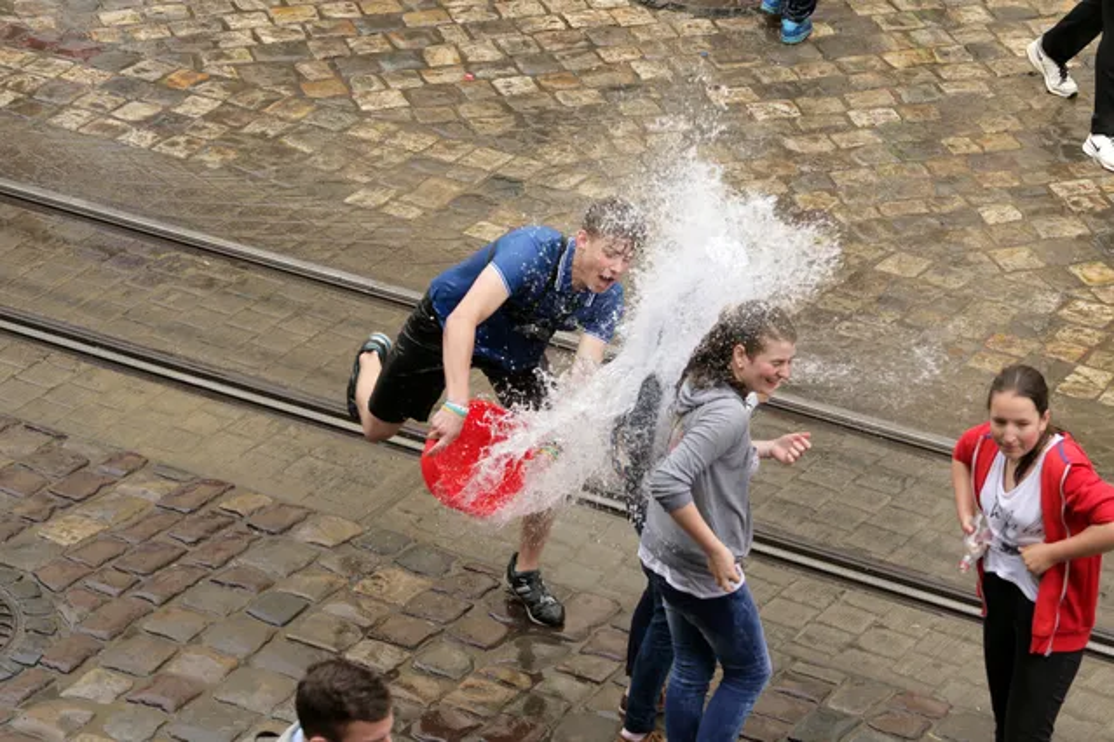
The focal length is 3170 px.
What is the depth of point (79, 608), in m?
12.759
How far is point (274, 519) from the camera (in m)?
13.917
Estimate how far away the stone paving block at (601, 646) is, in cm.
1277.9
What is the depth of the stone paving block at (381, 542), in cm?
1377.3
